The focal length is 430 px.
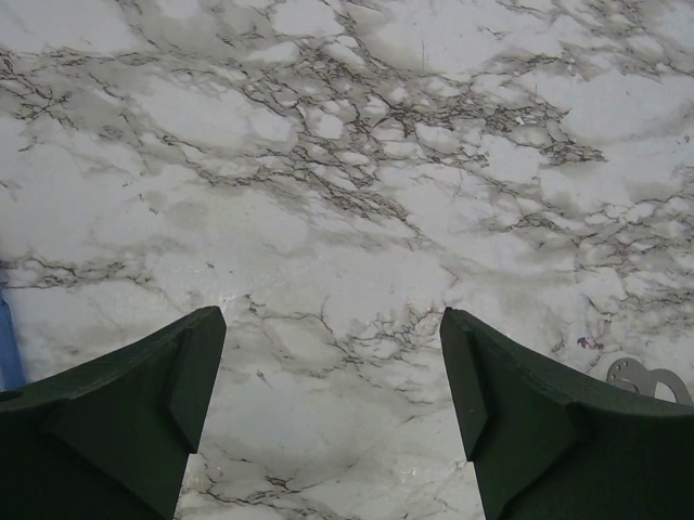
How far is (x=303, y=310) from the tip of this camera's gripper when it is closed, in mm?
154

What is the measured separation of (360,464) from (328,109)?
0.264 m

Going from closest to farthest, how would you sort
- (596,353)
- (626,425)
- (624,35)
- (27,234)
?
(626,425)
(27,234)
(596,353)
(624,35)

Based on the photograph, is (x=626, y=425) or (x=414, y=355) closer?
(x=626, y=425)

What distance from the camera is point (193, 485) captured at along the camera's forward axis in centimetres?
26.4

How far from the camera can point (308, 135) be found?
32.7 centimetres

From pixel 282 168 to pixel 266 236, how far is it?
0.178 feet

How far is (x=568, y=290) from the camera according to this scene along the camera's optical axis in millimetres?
350

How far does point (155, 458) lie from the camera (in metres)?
0.098

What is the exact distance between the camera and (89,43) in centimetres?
30.5

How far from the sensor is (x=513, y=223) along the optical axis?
1.152ft

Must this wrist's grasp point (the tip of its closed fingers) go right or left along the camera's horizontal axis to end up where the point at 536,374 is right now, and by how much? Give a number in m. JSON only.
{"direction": "right", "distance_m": 0.045}

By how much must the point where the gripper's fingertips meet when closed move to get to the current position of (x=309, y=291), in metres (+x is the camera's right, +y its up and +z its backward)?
(-0.023, 0.000, -0.155)

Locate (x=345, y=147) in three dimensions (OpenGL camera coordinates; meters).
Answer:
(-0.004, 0.092, -0.332)

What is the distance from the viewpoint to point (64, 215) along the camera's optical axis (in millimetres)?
279

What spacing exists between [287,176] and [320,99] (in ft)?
0.235

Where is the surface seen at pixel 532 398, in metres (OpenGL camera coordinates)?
(0.034, -0.025, -0.079)

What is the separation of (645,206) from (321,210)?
0.985 ft

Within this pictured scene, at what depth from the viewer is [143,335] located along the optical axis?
0.902 feet

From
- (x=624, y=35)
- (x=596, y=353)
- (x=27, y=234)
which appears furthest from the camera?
(x=624, y=35)

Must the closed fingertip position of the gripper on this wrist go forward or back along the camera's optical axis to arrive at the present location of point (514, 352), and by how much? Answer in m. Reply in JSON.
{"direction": "back", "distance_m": 0.049}

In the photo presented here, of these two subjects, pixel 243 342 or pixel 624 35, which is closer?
pixel 243 342

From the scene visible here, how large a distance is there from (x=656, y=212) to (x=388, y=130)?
0.261 m

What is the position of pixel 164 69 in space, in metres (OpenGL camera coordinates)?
(-0.139, 0.146, -0.313)

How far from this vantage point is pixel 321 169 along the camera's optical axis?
32.4cm

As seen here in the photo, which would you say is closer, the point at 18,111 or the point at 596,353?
the point at 18,111

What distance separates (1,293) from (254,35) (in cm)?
25.5
